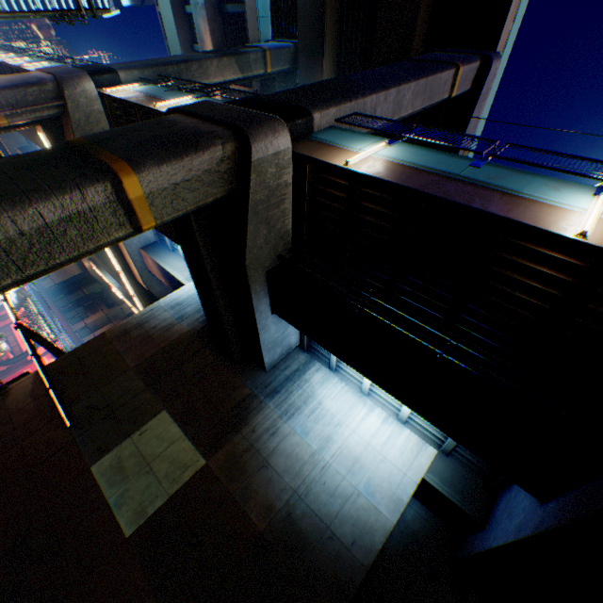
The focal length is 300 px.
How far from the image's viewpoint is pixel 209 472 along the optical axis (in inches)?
426

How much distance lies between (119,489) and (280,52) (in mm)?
28247

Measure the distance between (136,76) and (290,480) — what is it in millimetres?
21849

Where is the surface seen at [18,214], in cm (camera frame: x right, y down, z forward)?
(-506, -156, 539)

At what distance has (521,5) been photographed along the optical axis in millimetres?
16109

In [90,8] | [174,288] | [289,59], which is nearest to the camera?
[90,8]

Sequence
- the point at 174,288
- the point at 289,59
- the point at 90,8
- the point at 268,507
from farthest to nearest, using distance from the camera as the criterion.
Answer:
the point at 289,59, the point at 174,288, the point at 90,8, the point at 268,507

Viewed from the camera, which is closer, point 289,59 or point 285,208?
point 285,208

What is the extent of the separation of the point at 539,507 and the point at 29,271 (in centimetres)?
1231

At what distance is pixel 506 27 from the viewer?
16156 mm

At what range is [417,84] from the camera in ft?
42.4

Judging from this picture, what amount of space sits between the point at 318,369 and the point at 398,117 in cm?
1157

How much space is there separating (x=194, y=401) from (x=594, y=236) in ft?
43.8

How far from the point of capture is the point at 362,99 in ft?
35.3

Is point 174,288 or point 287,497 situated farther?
point 174,288

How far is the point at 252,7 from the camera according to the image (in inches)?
967

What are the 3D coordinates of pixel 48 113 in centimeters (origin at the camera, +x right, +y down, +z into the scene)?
(-1251, -929, 1491)

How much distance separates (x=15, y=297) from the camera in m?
35.2

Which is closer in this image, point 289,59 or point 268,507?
point 268,507

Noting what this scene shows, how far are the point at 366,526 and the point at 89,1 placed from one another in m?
21.6

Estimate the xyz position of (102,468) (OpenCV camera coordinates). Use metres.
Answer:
(-7.26, 6.09, 10.98)

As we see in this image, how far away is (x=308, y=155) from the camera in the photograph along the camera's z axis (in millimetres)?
8414

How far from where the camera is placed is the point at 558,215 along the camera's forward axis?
5855mm
